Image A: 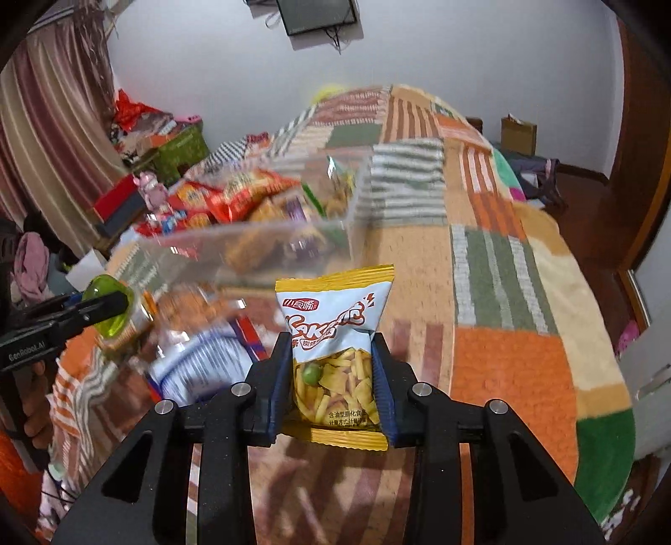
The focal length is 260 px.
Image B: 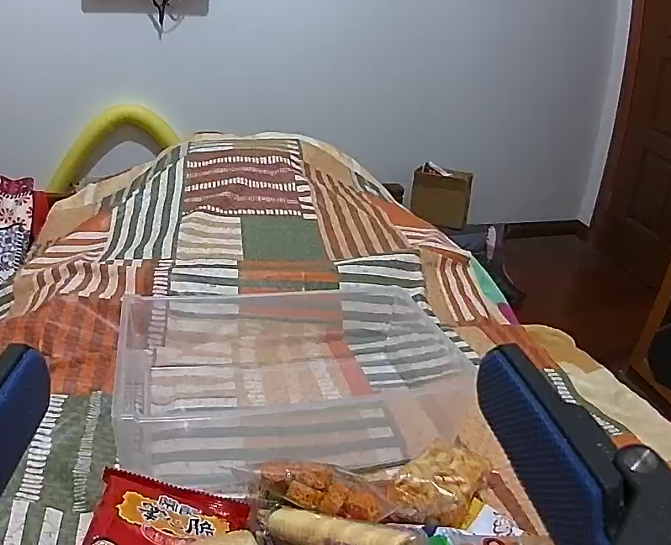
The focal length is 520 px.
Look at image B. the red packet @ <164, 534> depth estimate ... 9.5 inches
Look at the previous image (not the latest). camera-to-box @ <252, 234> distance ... 7.9 inches
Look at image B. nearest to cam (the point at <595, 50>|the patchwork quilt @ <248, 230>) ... The patchwork quilt @ <248, 230>
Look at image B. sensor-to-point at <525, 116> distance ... 81.5 inches
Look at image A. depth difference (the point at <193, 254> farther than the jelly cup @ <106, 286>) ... 3.8 inches
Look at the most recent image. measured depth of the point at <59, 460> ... 12.8 inches
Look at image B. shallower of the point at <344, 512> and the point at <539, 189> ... The point at <344, 512>
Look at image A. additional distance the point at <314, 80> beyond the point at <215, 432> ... 46.1 inches
